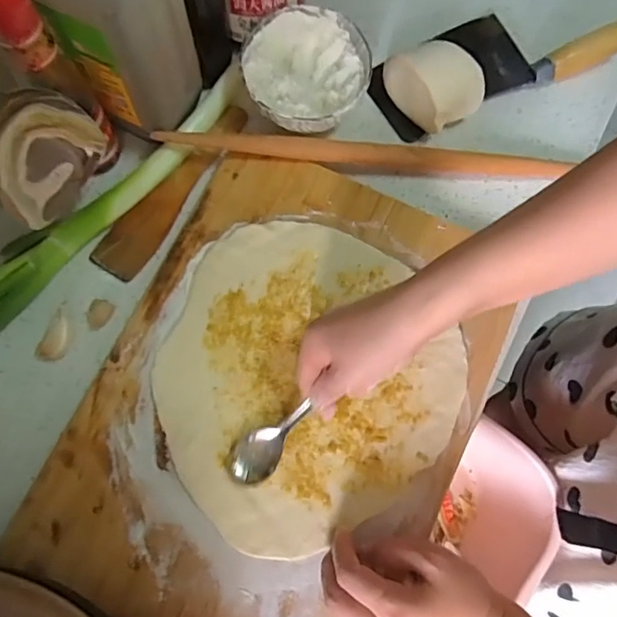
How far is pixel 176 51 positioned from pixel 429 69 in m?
0.228

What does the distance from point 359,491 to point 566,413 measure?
0.981 ft

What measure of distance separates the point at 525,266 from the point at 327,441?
0.695ft

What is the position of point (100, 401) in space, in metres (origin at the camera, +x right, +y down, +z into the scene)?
(-0.173, 0.077, 0.426)

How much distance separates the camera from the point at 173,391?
0.428 metres

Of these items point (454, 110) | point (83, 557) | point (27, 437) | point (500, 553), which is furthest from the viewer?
point (500, 553)

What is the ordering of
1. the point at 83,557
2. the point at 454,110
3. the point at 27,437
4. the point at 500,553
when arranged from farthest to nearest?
the point at 500,553, the point at 454,110, the point at 27,437, the point at 83,557

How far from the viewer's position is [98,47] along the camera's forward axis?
0.392 m

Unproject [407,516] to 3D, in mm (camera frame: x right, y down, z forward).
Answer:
(80, 169, 409)

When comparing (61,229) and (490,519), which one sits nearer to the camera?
(61,229)

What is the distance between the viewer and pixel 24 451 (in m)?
0.437

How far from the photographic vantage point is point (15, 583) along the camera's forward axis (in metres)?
0.335

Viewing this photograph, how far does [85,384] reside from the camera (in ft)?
1.480

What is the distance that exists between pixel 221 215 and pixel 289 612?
0.337m

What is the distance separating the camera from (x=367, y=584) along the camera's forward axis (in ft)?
1.136

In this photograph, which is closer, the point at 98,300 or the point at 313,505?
the point at 313,505

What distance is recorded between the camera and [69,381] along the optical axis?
1.479 feet

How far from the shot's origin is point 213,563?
1.295ft

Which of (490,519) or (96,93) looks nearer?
(96,93)

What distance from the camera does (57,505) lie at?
0.407 meters

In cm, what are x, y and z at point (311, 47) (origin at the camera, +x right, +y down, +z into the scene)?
(0.3, -25.6, 51.1)

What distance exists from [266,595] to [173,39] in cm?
45.0

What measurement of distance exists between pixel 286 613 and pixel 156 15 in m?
0.466
